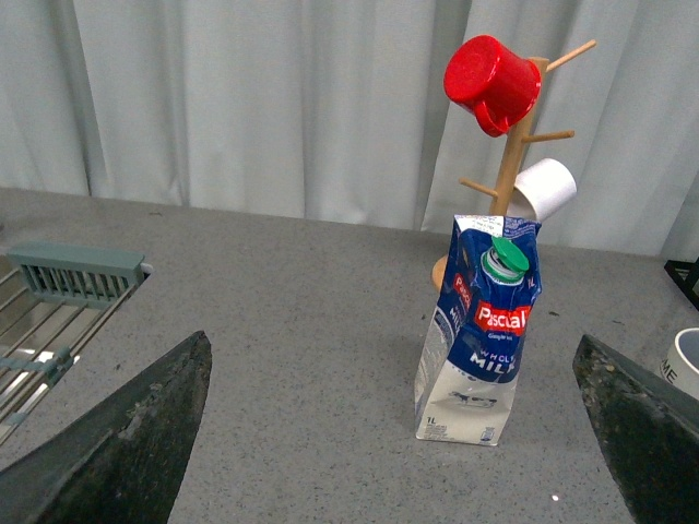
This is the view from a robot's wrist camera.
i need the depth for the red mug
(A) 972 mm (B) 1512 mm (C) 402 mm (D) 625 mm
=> C
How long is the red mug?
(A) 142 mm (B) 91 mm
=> B
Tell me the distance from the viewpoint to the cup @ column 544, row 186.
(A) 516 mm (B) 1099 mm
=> A
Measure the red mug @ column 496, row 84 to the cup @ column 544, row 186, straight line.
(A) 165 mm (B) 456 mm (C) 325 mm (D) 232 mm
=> A
